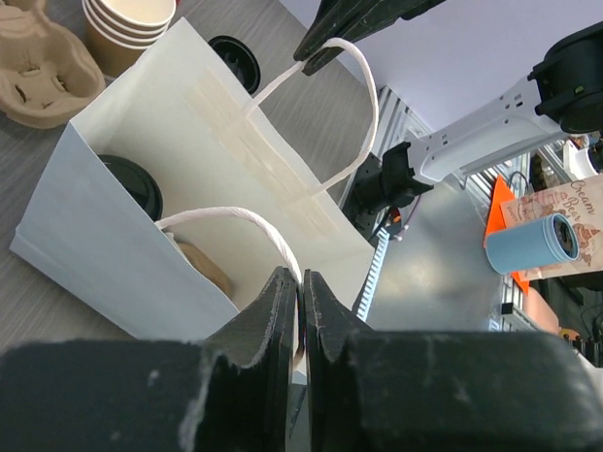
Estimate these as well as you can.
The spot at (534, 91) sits 42.7 centimetres from the camera.
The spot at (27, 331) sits 38.0 centimetres from the camera.
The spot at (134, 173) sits 33.9 centimetres from the camera.
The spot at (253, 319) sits 9.0 centimetres from the camera.
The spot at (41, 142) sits 43.3 centimetres from the camera.
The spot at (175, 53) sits 27.2 centimetres from the camera.
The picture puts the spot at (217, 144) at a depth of 31.5 centimetres.
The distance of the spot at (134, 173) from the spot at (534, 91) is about 43.6 centimetres.
